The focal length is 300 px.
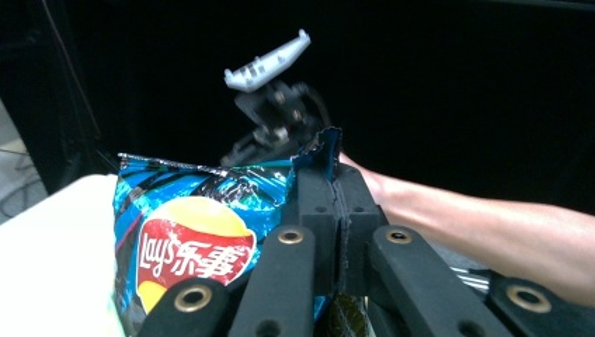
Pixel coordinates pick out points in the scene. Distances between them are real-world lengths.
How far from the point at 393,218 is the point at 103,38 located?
1368 millimetres

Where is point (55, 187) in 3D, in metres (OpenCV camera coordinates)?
(-0.998, 0.081, 1.248)

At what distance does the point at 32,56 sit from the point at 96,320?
3.714ft

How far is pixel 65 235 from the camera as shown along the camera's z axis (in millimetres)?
395

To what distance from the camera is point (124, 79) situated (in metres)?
1.30

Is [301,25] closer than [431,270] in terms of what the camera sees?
No

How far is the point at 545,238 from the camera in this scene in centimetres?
29.6

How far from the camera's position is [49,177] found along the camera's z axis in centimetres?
121.6

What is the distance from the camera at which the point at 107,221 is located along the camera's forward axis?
425 mm

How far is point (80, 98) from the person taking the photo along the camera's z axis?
1199 mm

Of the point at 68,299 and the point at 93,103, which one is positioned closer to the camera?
the point at 68,299

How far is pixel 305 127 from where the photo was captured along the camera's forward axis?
0.25 m

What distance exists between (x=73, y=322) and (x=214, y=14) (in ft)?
3.53

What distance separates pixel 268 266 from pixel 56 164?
1505 millimetres

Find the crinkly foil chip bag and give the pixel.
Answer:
(190, 232)

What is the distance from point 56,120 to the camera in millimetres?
1153

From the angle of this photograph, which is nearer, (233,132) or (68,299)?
(68,299)

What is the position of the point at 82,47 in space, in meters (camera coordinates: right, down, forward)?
(-0.815, -0.461, 1.147)
